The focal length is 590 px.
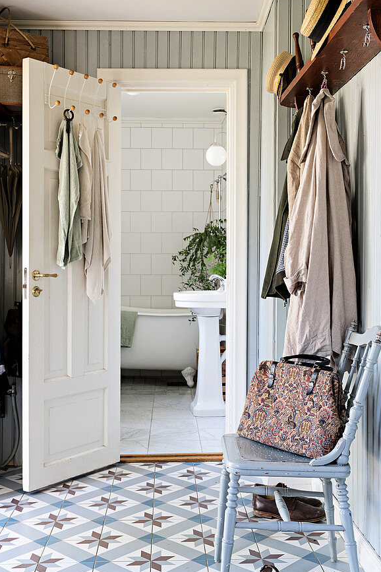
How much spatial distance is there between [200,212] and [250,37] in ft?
9.00

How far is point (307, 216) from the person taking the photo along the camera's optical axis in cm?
222

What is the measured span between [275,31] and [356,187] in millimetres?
1111

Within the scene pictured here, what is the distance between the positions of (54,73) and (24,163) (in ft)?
1.66

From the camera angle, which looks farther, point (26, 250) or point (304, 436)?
point (26, 250)

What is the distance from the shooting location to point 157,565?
2.26m

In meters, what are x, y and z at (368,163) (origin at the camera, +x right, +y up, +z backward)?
(0.65, 0.45, -2.15)

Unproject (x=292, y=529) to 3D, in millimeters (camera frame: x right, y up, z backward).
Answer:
(325, -775, -1922)

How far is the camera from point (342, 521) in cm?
195

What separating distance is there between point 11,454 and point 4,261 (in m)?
1.09

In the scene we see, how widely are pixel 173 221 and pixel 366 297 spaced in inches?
156

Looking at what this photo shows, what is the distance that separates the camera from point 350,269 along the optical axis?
87.2 inches

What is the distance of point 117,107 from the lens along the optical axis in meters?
3.38

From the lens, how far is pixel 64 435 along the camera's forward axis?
315cm

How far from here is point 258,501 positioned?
2.73 metres

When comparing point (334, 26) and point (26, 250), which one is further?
point (26, 250)

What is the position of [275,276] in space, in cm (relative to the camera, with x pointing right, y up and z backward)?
(35, 4, -246)

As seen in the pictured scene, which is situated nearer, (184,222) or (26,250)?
(26,250)

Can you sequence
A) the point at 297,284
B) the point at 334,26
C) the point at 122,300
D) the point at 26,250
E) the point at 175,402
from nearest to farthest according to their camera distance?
the point at 334,26 → the point at 297,284 → the point at 26,250 → the point at 175,402 → the point at 122,300

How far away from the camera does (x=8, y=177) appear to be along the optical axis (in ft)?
10.7

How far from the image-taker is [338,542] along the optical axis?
2.42m

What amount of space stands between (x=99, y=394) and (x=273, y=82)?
6.21 feet

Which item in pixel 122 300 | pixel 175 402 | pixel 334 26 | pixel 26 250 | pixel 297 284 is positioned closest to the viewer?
pixel 334 26
